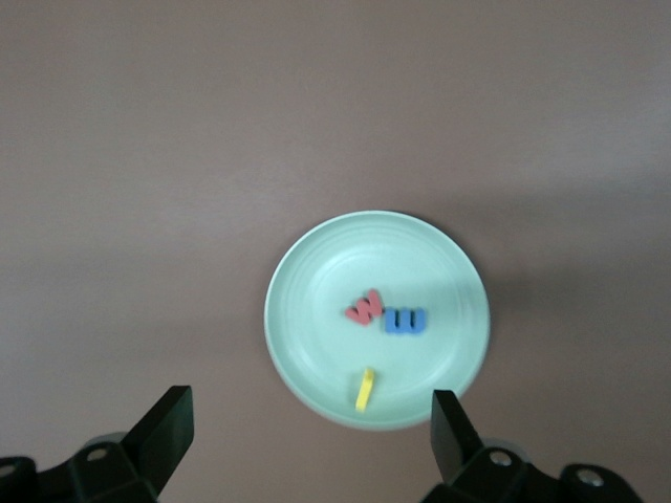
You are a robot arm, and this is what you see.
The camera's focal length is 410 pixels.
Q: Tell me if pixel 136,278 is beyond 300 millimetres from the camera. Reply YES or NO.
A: YES
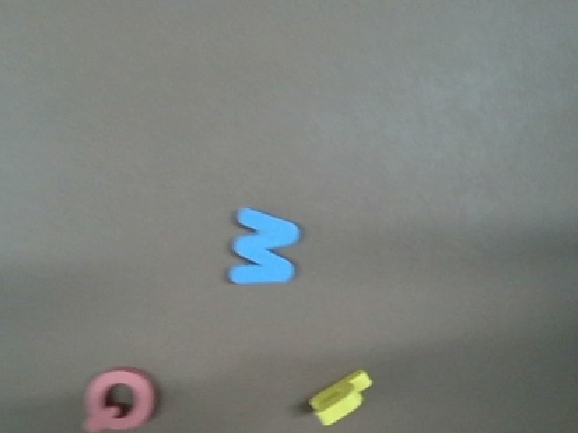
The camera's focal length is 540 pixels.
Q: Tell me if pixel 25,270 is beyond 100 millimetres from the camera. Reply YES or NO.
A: YES
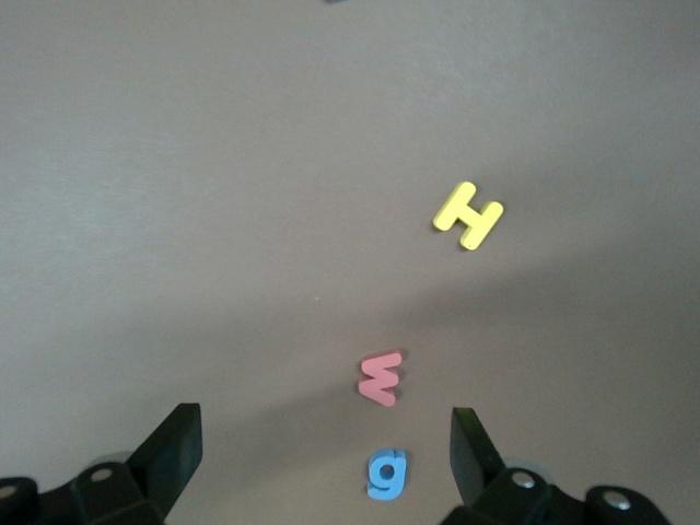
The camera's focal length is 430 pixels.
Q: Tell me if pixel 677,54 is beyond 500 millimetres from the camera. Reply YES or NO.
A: NO
